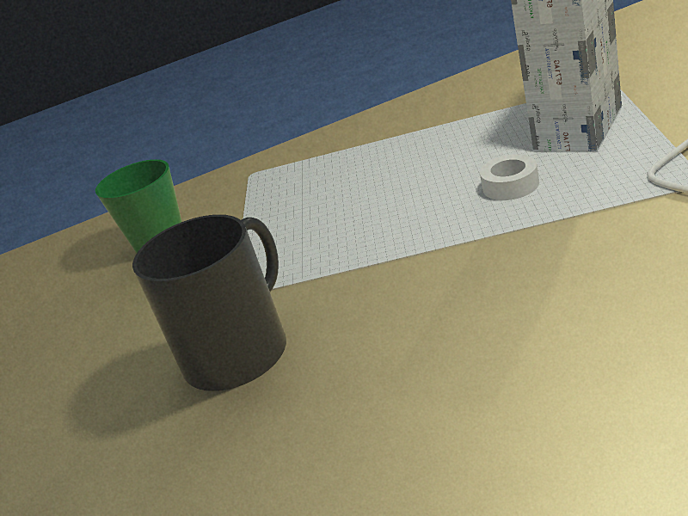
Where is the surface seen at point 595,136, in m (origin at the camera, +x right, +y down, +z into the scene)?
(0.235, -0.114, 0.769)

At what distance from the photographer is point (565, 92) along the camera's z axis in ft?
2.486

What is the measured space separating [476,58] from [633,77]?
6.968 feet

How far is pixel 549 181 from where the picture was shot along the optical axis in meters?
0.756

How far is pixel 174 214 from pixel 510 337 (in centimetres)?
38.7

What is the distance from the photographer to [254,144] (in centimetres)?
280.8

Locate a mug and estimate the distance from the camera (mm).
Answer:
(215, 300), 583 mm

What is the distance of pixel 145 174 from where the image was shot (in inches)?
33.50

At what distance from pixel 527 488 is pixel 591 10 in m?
0.447

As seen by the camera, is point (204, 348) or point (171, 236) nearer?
point (204, 348)

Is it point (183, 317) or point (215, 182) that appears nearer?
point (183, 317)

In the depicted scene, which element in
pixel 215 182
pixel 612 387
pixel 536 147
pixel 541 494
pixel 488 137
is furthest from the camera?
pixel 215 182

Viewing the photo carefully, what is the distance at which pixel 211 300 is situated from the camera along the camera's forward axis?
58.2 centimetres

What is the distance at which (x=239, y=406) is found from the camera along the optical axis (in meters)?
0.602

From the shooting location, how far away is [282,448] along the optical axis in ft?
1.818

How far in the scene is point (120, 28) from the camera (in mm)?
3769

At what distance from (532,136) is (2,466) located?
54.9cm

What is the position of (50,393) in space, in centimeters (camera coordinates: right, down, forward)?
(-24.2, 11.1, 67.8)
